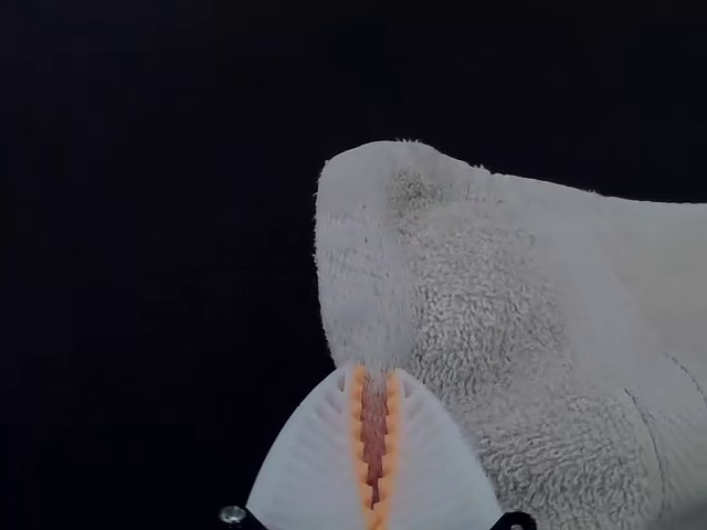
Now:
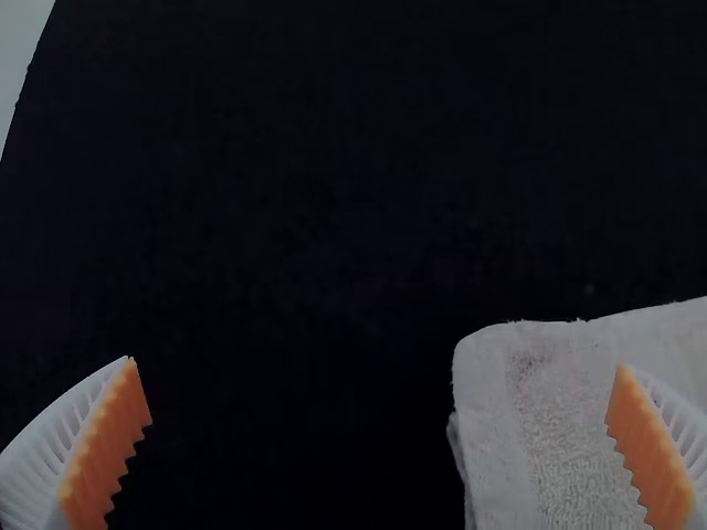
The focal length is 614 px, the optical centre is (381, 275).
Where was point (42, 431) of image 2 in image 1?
on the gripper
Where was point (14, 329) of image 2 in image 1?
out of view
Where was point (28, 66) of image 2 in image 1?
out of view
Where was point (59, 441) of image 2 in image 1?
on the gripper
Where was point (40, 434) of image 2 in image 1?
on the gripper
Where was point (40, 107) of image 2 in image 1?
out of view
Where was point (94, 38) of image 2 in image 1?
out of view
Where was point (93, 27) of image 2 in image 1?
out of view
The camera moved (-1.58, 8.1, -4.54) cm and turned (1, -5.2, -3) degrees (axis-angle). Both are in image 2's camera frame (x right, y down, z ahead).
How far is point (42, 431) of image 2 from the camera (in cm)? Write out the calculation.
Same point in image 1: it moves with the camera, so can't triangulate
Depth by eye: about 9.1 cm
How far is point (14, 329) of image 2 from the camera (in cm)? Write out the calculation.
Same point in image 1: out of view, so can't triangulate
Depth by eye: about 23.6 cm
